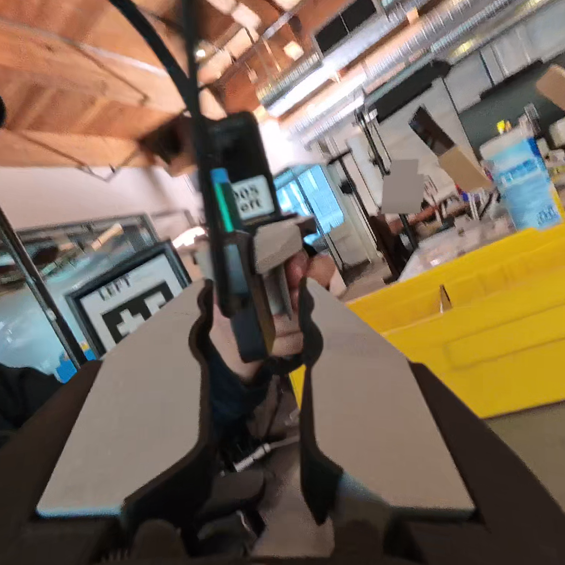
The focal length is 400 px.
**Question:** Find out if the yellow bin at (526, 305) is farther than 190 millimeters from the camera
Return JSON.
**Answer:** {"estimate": true}

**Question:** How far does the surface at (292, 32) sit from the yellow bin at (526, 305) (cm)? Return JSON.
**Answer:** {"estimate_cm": 520.2}

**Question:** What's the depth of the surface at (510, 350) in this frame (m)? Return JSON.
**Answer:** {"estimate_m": 0.313}

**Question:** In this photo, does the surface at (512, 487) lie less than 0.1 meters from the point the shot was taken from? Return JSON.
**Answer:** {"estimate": true}

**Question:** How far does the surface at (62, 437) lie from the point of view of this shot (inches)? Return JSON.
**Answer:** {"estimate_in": 2.7}

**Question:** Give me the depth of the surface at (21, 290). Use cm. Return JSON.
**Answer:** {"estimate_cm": 431.4}

